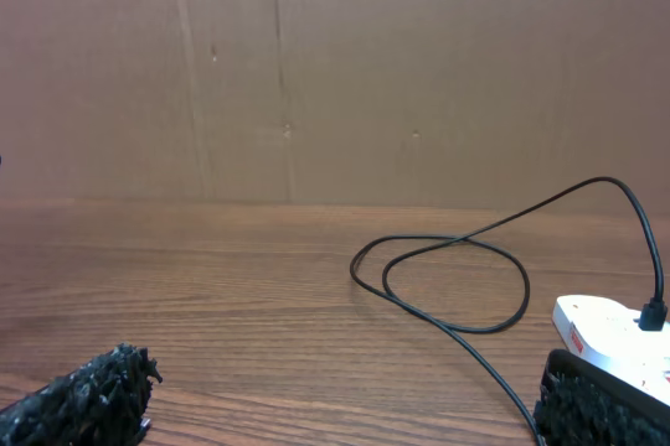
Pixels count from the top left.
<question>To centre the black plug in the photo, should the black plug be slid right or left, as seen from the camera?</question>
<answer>left</answer>
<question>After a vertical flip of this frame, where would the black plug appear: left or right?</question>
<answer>right</answer>
